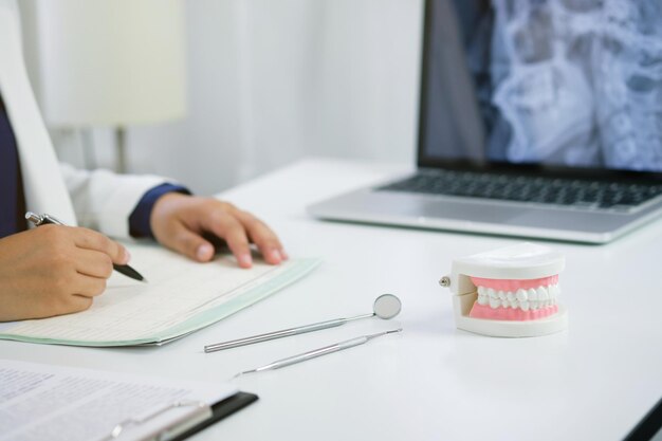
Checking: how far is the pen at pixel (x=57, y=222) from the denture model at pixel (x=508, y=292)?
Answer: It comes to 1.2 feet.
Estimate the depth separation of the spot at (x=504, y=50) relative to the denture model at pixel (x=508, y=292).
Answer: by 1.7 feet
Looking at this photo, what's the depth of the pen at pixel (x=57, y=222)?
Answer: Close to 4.0 feet.
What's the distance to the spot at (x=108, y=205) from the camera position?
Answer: Around 4.8 feet.
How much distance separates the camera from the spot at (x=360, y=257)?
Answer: Somewhere near 4.4 feet.
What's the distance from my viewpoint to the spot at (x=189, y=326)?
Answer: Approximately 3.7 feet.
